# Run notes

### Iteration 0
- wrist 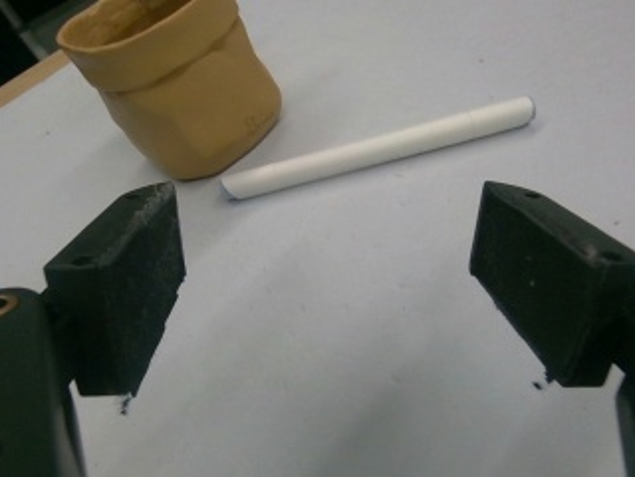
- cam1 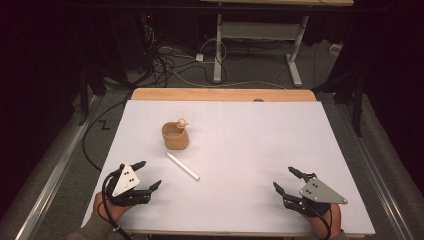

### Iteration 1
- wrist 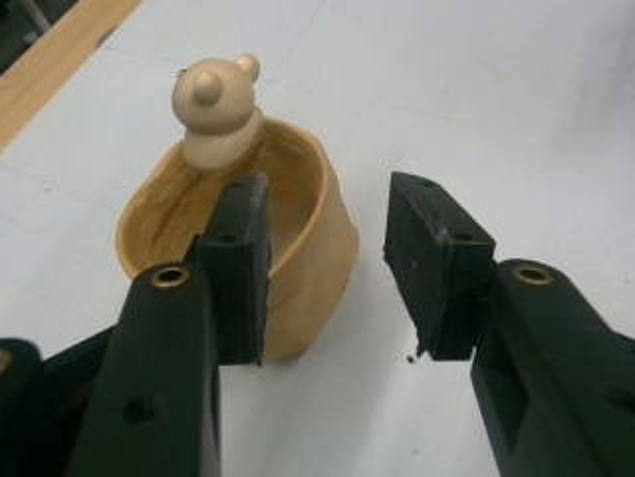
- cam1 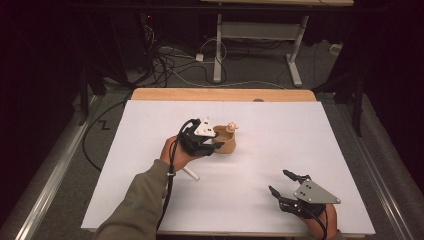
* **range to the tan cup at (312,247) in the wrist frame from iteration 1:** 135mm
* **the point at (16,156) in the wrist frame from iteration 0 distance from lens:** 276mm
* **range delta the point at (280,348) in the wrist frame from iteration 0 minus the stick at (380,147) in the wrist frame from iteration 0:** -39mm
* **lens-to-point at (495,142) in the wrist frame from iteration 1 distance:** 233mm
